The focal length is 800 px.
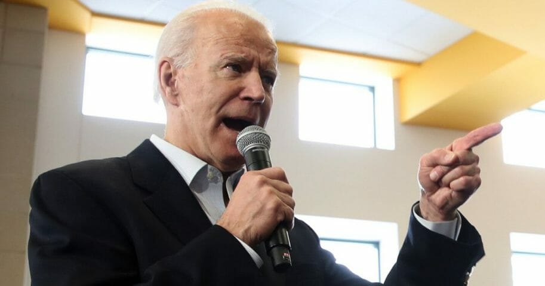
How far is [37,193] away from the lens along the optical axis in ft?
5.29

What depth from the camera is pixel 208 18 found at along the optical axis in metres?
2.03

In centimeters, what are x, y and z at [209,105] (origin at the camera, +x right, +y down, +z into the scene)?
(-15, -9, 186)

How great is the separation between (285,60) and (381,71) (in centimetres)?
88

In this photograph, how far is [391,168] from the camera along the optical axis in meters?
6.66

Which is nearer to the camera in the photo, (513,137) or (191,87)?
(191,87)

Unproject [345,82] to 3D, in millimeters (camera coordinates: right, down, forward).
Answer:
(650, -539, 7074)

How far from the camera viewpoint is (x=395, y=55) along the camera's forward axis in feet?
22.0

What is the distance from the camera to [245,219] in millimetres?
1448

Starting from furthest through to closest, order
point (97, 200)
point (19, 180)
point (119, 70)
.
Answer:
point (119, 70) > point (19, 180) > point (97, 200)

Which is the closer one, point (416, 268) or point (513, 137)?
point (416, 268)

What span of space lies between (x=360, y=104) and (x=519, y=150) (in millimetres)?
1625

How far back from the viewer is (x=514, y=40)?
221 inches

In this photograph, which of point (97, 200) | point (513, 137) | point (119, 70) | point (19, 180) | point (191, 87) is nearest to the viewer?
point (97, 200)

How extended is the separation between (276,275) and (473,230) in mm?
456

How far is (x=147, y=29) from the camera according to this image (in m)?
6.11

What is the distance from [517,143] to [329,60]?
2125 millimetres

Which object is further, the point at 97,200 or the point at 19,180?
the point at 19,180

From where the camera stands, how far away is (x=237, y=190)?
1.47 m

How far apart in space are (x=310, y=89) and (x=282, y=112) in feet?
1.99

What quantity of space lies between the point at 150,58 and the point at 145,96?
1.11 ft

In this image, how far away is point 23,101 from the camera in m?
5.52

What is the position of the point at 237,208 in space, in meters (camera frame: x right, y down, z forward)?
(-0.06, 0.12, 1.46)
